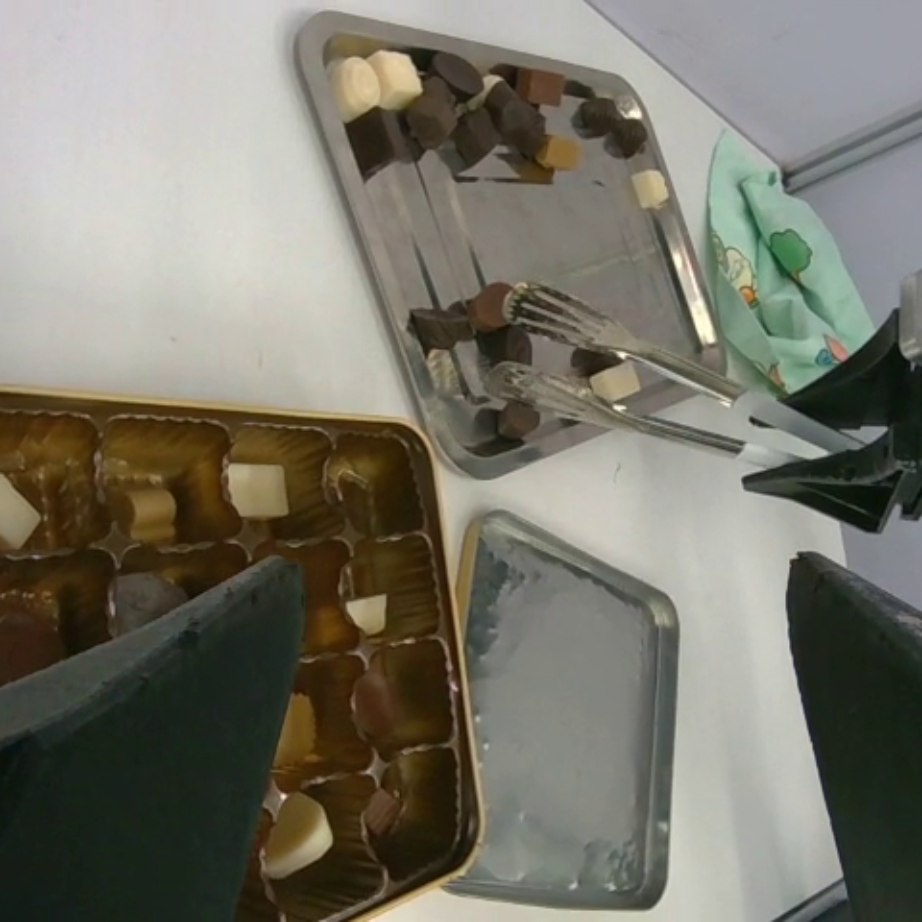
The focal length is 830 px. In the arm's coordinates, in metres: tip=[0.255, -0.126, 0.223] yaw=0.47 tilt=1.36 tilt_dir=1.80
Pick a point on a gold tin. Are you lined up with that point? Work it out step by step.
Gold tin: pixel (83, 446)
Going straight down, the gripper lands at: (84, 673)
Gap right in the picture: about -0.026 m
Gap up in the picture: about 0.066 m
Picture right, in the arm's axes = (cos(yaw), sin(yaw)) = (cos(0.47), sin(0.47)) = (0.892, 0.453)
Picture up, in the arm's axes = (-sin(yaw), cos(yaw)) = (-0.453, 0.892)
Move = gap right * picture right + gap up * picture up = -0.026 * (0.892, 0.453) + 0.066 * (-0.453, 0.892) = (-0.053, 0.047) m
Goal = tip + move = (0.255, -0.126) + (-0.053, 0.047) = (0.202, -0.079) m
Distance to move = sqrt((-0.053)^2 + 0.047^2) = 0.071 m
Lined up (within 0.02 m)? 0.071 >= 0.02, so no
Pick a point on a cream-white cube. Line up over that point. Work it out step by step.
Cream-white cube: pixel (260, 498)
Going straight down, the gripper lands at: (84, 673)
Gap right in the picture: about 0.042 m
Gap up in the picture: about 0.067 m
Picture right, in the arm's axes = (cos(yaw), sin(yaw)) = (cos(0.47), sin(0.47)) = (0.892, 0.453)
Picture up, in the arm's axes = (-sin(yaw), cos(yaw)) = (-0.453, 0.892)
Move = gap right * picture right + gap up * picture up = 0.042 * (0.892, 0.453) + 0.067 * (-0.453, 0.892) = (0.007, 0.079) m
Goal = tip + move = (0.255, -0.126) + (0.007, 0.079) = (0.262, -0.047) m
Distance to move = sqrt(0.007^2 + 0.079^2) = 0.079 m
Lined up already (within 0.02 m)? 0.079 >= 0.02, so no
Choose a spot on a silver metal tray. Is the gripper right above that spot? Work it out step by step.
Silver metal tray: pixel (571, 632)
Going straight down, the gripper lands at: (84, 673)
Gap right in the picture: about 0.256 m
Gap up in the picture: about 0.046 m
Picture right, in the arm's axes = (cos(yaw), sin(yaw)) = (cos(0.47), sin(0.47)) = (0.892, 0.453)
Picture up, in the arm's axes = (-sin(yaw), cos(yaw)) = (-0.453, 0.892)
Move = gap right * picture right + gap up * picture up = 0.256 * (0.892, 0.453) + 0.046 * (-0.453, 0.892) = (0.208, 0.157) m
Goal = tip + move = (0.255, -0.126) + (0.208, 0.157) = (0.463, 0.031) m
Distance to move = sqrt(0.208^2 + 0.157^2) = 0.261 m
Lined up (within 0.02 m)? 0.261 >= 0.02, so no
